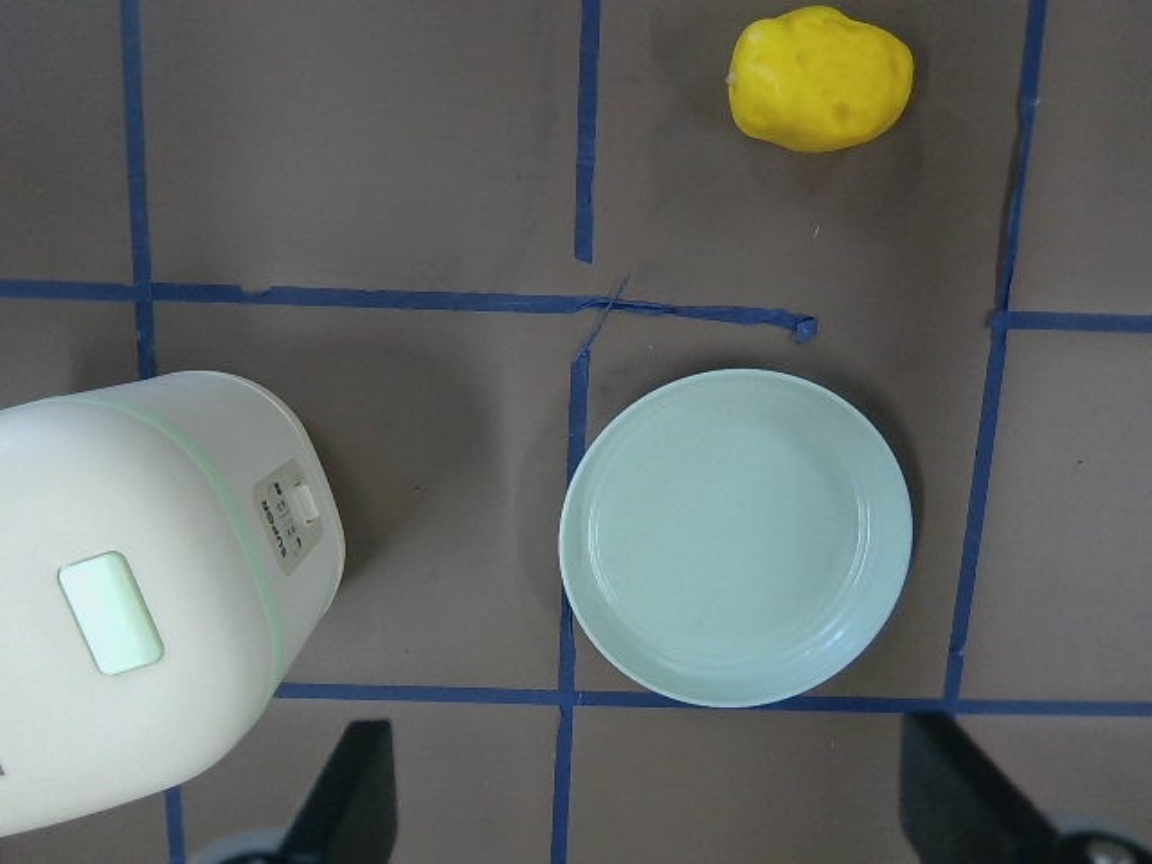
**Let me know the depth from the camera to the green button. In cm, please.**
About 30.3 centimetres.

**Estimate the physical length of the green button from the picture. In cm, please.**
Maybe 4.4 centimetres.

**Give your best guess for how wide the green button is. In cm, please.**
The green button: about 2.6 centimetres.

